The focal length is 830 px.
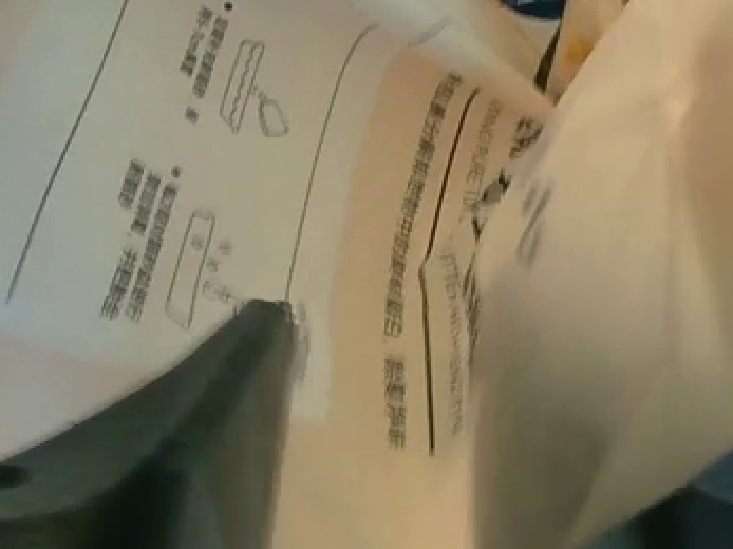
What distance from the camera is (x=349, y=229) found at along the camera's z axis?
19.4 cm

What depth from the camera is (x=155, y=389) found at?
0.326 ft

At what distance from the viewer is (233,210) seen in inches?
7.22

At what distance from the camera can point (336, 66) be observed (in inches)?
7.96

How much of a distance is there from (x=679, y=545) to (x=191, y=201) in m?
0.132

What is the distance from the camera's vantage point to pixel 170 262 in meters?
0.176

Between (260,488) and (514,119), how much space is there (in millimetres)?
120

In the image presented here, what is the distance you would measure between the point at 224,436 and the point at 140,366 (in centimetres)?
6.9

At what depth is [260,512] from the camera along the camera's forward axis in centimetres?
13.3

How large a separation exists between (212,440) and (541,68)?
0.161 meters

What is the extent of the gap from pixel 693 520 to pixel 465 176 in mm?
146

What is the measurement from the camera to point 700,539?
0.065 meters

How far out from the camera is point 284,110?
0.193 meters

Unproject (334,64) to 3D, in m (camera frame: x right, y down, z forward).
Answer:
(-0.008, -0.052, 0.202)

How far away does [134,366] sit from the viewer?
0.557 feet

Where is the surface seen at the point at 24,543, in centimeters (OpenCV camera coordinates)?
(-2.1, 1.7, 5.5)

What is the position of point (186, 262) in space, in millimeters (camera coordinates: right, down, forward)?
(-37, -3, 177)
